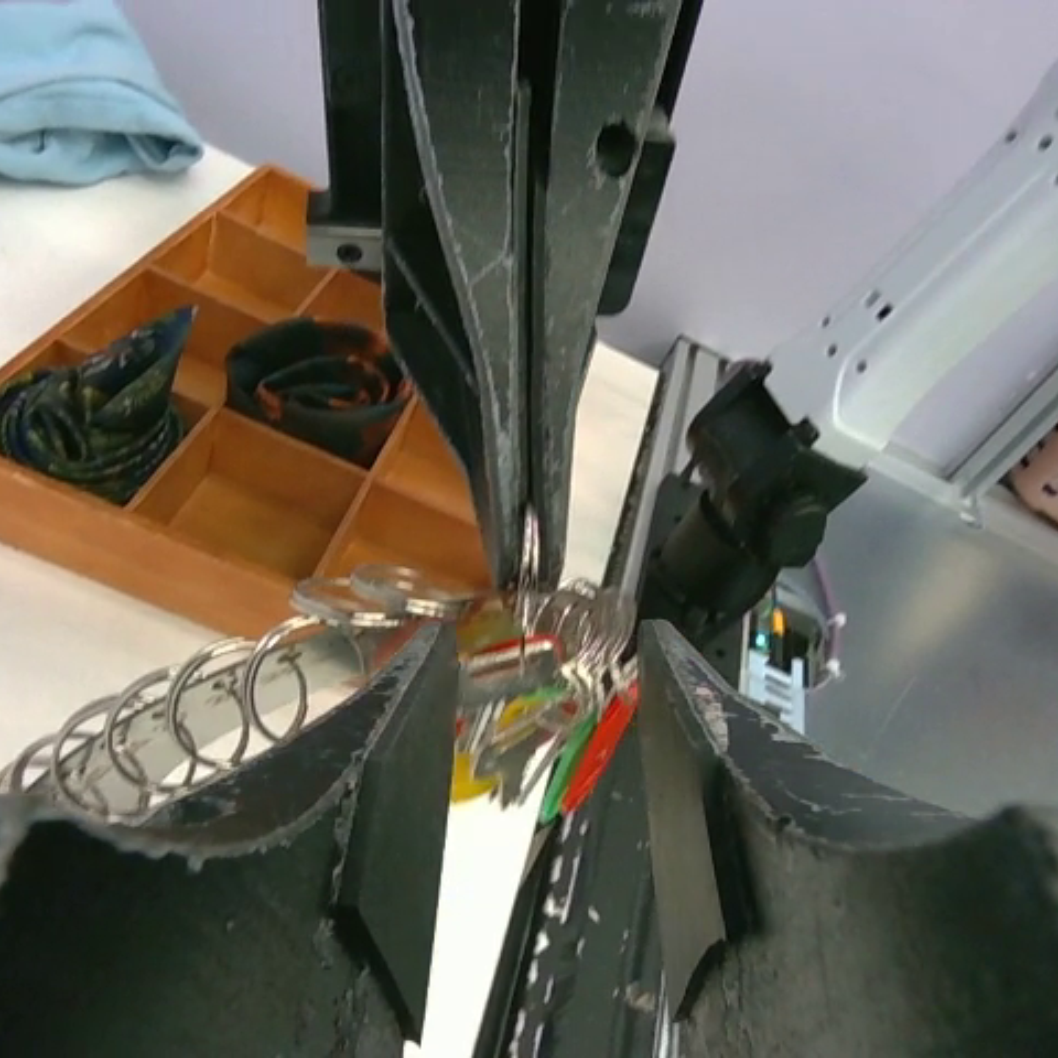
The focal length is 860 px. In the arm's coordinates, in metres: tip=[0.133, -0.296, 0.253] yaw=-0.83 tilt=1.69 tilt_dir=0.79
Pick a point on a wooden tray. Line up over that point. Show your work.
Wooden tray: at (247, 512)
Spot straight below the gripper: (303, 1046)
Offset right in the picture ~ -0.079 m
Offset up in the picture ~ 0.238 m
Picture right, in the arm's axes = (cos(yaw), sin(yaw)) = (cos(-0.83), sin(-0.83)) = (0.675, -0.738)
Picture up, in the arm's axes = (-sin(yaw), cos(yaw)) = (0.738, 0.675)
Move = offset right * picture right + offset up * picture up = -0.079 * (0.675, -0.738) + 0.238 * (0.738, 0.675) = (0.122, 0.219) m
New position = tip + move = (0.133, -0.296) + (0.122, 0.219) = (0.255, -0.077) m
Length of the move = sqrt(0.122**2 + 0.219**2) = 0.251 m
Lined up before moving (within 0.02 m)? 0.251 >= 0.02, so no
